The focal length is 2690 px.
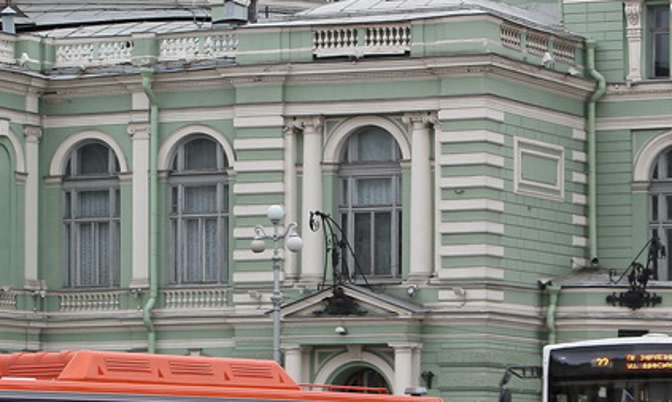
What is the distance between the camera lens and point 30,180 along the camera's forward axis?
65.3 metres

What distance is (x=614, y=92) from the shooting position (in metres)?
65.1

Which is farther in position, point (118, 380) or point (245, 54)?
point (245, 54)

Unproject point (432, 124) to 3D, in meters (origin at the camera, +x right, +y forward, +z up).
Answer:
(2.21, 61.45, 1.74)

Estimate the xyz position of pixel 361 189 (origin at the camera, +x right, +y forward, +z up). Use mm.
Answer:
(591, 62679, 259)

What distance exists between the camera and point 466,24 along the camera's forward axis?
2401 inches

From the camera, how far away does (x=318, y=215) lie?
61705mm

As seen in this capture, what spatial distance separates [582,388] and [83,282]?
29332mm

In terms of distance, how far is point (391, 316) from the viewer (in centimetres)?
6031

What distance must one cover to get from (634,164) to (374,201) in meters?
6.87

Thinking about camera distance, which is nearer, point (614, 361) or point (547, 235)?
point (614, 361)

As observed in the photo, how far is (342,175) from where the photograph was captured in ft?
206

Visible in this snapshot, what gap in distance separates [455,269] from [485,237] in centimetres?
100

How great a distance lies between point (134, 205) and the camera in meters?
64.5

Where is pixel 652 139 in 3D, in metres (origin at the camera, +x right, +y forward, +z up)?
(7.64, 64.87, 1.50)

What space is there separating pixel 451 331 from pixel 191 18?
14224 millimetres

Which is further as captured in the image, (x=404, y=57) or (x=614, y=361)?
(x=404, y=57)

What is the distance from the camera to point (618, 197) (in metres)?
65.3

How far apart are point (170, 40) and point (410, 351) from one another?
33.8ft

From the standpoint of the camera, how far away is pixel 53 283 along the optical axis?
65403mm

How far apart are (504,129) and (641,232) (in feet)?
18.2
